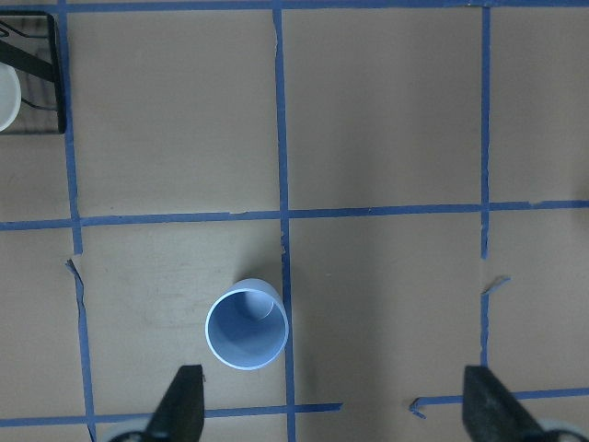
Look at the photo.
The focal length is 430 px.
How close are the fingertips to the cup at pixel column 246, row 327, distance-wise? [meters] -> 0.347 metres.
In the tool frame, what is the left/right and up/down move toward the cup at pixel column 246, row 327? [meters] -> Left 0.074 metres, down 0.101 metres.
